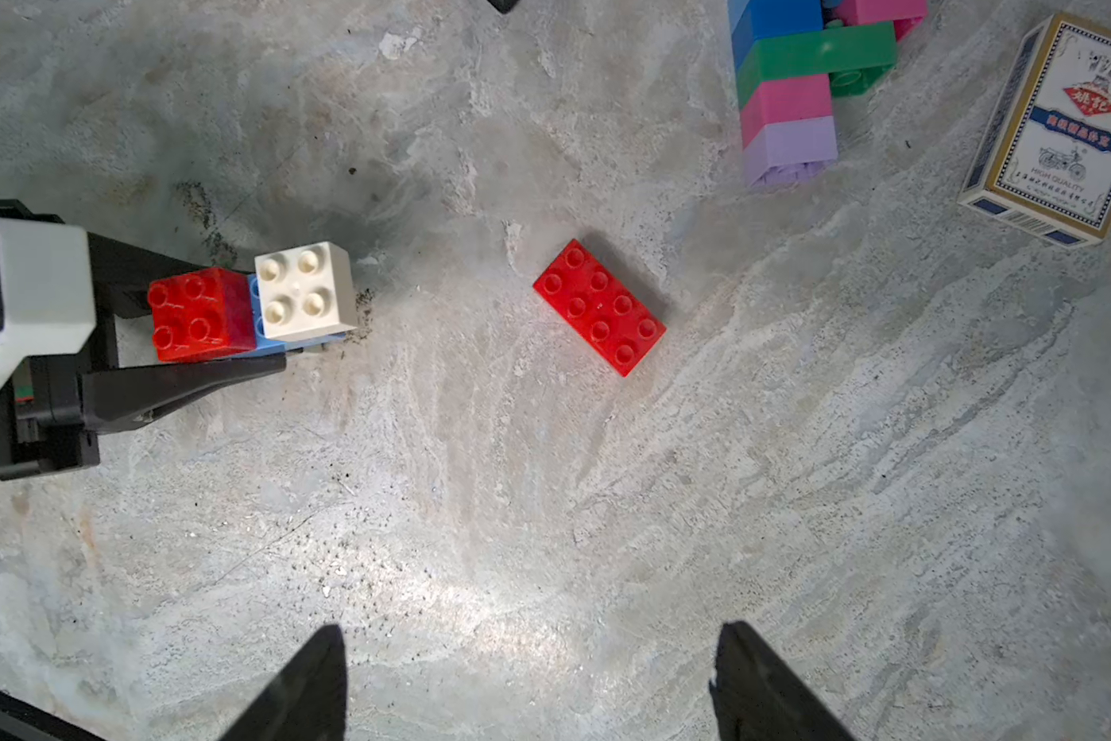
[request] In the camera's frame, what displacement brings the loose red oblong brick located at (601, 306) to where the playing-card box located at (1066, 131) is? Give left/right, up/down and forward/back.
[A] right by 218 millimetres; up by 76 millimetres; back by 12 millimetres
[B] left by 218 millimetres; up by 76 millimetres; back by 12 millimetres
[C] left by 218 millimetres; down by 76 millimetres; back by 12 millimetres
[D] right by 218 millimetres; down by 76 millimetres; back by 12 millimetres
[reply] [A]
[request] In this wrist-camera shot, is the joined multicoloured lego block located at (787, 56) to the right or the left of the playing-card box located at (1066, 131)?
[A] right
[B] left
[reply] [B]
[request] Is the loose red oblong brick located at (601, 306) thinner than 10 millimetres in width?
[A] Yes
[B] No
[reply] [B]
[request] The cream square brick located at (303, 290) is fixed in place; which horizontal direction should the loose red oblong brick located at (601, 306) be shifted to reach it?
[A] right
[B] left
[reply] [B]
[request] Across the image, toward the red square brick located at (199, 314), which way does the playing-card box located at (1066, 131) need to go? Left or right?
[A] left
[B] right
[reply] [A]
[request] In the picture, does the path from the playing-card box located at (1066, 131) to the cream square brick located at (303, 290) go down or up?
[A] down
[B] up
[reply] [A]
